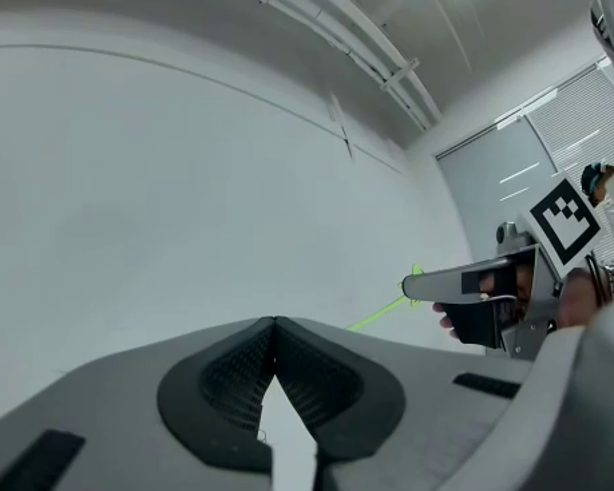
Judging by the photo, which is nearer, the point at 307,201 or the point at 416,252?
the point at 307,201

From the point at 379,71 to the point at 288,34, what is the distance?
2.554ft

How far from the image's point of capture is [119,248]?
0.36m

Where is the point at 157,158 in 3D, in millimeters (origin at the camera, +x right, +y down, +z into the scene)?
(-443, -256, 464)

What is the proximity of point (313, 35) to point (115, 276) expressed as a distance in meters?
2.00

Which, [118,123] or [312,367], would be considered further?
[118,123]

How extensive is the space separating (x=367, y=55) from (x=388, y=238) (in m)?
1.29

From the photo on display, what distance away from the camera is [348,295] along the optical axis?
2.800 feet

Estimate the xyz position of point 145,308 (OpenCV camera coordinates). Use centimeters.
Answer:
(-36.7, 15.9, 37.3)

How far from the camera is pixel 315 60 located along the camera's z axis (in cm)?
135.2

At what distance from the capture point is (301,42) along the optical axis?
1.17 m

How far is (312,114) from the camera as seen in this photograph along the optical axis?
44.71 inches

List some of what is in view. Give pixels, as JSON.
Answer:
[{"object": "stick", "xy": [377, 315]}]

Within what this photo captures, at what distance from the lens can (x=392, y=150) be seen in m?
1.88

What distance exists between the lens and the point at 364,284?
94.7 centimetres

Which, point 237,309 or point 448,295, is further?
point 237,309

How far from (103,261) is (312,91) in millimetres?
1574

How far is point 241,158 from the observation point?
26.73 inches
